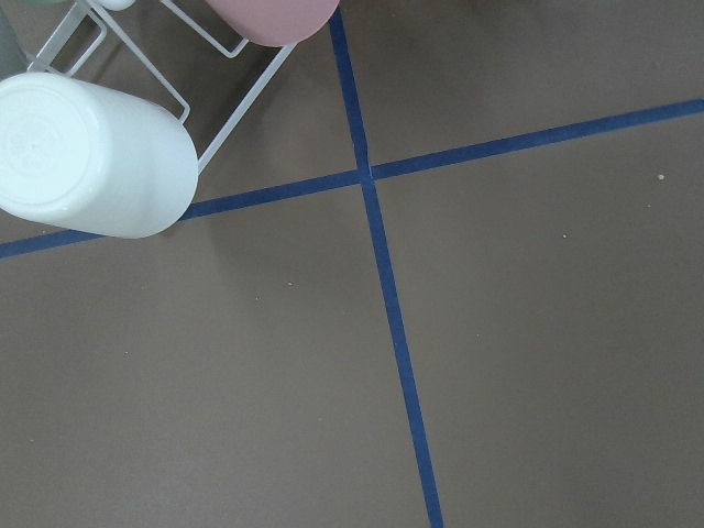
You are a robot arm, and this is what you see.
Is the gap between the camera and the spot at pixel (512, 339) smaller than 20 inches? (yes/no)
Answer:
Yes
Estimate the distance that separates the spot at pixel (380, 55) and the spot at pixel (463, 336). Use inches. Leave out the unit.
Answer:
7.9
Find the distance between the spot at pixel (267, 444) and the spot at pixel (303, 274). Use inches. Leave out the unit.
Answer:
5.0
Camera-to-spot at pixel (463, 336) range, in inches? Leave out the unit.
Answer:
14.1
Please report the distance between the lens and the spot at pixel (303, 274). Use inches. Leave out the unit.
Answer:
14.1
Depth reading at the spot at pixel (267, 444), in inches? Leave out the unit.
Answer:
14.5
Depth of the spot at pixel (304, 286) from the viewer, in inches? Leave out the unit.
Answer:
14.1
